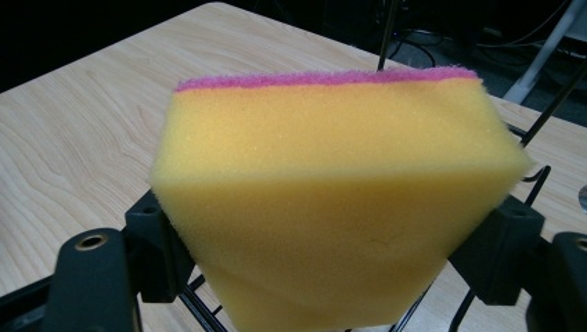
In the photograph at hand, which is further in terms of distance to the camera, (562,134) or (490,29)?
(490,29)

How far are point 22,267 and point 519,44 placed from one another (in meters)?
1.969

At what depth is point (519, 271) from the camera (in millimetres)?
69

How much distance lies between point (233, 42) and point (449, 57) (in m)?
1.523

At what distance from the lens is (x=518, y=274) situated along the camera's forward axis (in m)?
0.070

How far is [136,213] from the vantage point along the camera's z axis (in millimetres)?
68

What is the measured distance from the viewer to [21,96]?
13.40 inches

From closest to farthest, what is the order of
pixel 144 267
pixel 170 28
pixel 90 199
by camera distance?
pixel 144 267
pixel 90 199
pixel 170 28

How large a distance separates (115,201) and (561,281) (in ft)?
0.873

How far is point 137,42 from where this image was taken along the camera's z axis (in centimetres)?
41.3

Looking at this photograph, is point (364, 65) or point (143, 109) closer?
point (143, 109)

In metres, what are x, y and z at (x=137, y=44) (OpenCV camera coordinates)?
(-0.211, -0.164, 0.407)

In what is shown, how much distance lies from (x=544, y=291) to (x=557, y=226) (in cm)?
19.6

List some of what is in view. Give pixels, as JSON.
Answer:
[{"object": "black wire rack", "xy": [533, 130]}, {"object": "yellow sponge", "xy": [332, 208]}]

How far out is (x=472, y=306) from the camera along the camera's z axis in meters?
0.178

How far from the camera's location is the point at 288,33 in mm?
410

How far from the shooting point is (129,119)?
30.5cm

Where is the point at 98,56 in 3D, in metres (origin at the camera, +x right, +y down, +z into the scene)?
(-0.255, -0.145, 0.393)
